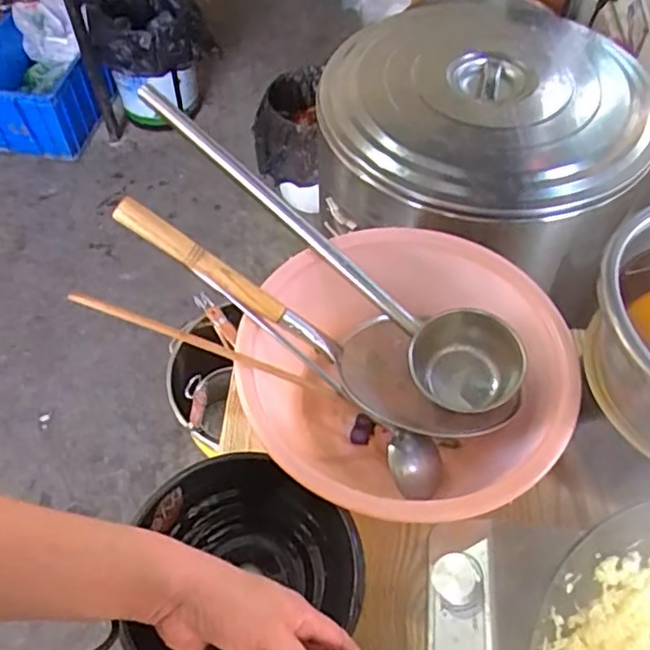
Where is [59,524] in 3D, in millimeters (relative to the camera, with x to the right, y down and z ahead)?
(-158, 119, 366)

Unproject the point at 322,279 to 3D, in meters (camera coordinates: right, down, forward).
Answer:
(-0.003, -0.057, 0.777)

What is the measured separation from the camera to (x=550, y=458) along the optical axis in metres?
0.59

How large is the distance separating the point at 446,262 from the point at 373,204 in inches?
15.03

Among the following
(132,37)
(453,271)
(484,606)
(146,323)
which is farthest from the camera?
(132,37)

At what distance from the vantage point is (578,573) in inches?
19.30

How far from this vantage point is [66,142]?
6.817 ft

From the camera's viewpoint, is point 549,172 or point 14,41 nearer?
point 549,172

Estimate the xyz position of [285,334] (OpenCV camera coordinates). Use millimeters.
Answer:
(-44, 11, 694)

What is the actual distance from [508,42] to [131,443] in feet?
4.07

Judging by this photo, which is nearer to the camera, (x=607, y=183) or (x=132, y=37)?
(x=607, y=183)

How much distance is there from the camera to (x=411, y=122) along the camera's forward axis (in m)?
1.13

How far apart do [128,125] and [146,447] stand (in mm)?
1332

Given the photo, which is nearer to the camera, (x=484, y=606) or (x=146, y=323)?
(x=484, y=606)

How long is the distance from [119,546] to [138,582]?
0.02 m

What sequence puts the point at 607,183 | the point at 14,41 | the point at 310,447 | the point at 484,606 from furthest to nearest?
the point at 14,41, the point at 607,183, the point at 310,447, the point at 484,606

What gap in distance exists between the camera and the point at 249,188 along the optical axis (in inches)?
29.19

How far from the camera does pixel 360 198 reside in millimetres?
1108

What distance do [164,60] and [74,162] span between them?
47.0cm

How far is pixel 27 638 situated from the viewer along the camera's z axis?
577 millimetres

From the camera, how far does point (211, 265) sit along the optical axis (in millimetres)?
653

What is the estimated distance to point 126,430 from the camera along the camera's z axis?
61.86 inches

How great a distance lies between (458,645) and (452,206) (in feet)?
1.99
